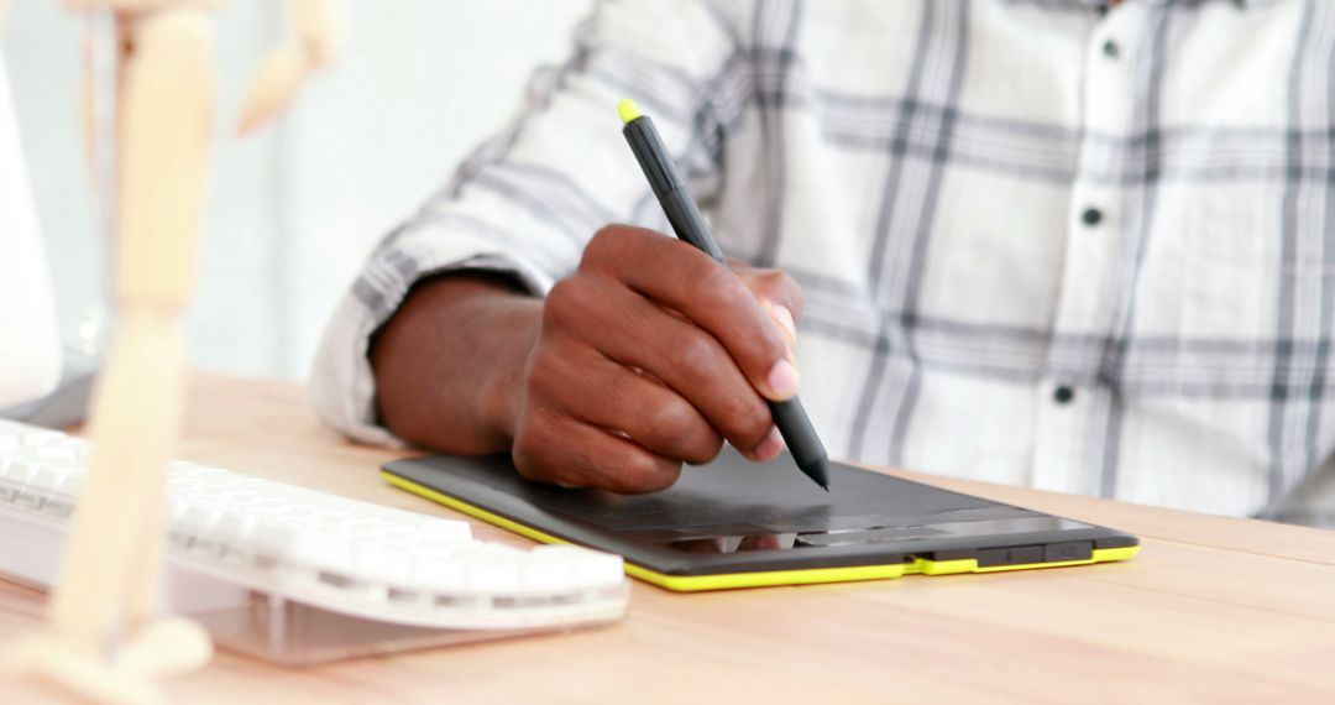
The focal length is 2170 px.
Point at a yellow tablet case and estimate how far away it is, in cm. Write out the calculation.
Position in the image: (767, 510)
Edges: (382, 473), (1135, 548)
Span in the image = √((1135 - 382)² + (548 - 473)²) = 757 px
Actual span ≈ 25.7 cm
Distance from the camera = focal length × actual span / span in the image = 2170 × 25.7 / 757 = 73.7 cm
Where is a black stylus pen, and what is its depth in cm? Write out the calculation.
Position in the image: (706, 244)
Edges: (623, 102), (827, 489)
Span in the image = √((827 - 623)² + (489 - 102)²) = 437 px
Actual span ≈ 16.3 cm
Distance from the camera = focal length × actual span / span in the image = 2170 × 16.3 / 437 = 80.9 cm
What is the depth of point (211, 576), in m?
0.61
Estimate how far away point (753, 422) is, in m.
0.78
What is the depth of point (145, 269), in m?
0.49
